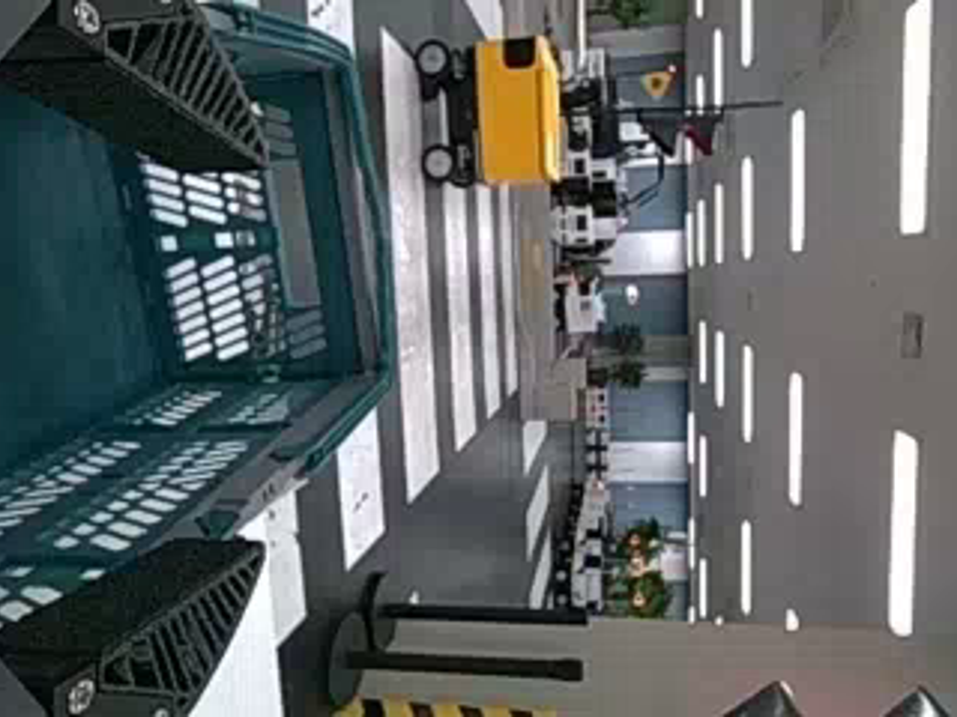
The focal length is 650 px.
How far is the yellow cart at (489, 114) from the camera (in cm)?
325.9
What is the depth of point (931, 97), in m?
3.399
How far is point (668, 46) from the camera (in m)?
12.968
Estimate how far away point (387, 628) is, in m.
2.785
